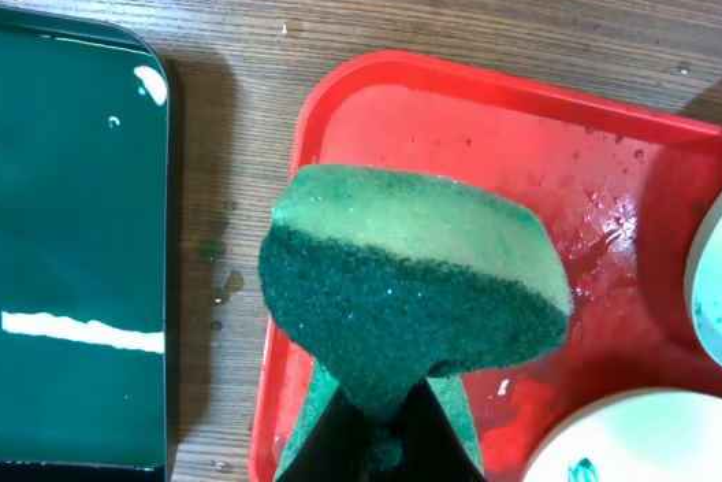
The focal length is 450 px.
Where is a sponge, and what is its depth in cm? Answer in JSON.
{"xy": [415, 284], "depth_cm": 6.6}
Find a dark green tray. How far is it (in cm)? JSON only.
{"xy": [62, 100], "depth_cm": 21.6}
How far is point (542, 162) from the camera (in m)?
0.246
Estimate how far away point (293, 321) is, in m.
0.072
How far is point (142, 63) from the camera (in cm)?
21.3
